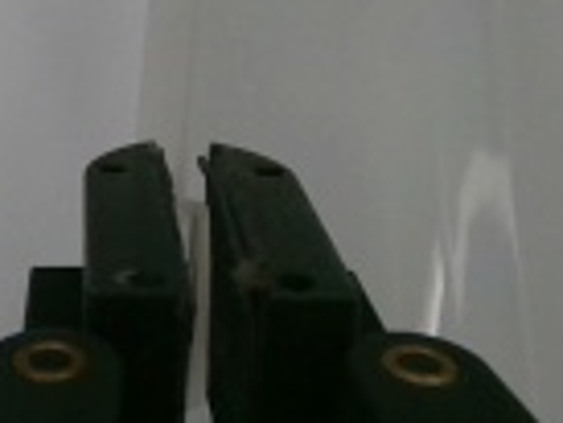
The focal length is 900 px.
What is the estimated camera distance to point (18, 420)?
0.220ft

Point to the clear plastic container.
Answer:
[503,71]

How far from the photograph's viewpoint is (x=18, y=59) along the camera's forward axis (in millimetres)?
162

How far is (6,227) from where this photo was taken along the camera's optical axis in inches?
5.82

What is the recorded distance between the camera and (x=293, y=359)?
64 mm

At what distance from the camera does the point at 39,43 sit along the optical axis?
16.5 cm

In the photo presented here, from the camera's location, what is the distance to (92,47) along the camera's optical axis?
6.60 inches

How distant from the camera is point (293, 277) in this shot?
66 millimetres

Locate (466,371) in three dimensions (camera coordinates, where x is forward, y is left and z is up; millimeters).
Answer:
(60, -11, -10)

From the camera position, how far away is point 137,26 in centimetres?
17.2

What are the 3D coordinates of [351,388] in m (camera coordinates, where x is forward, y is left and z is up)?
(0.059, -0.004, -0.011)
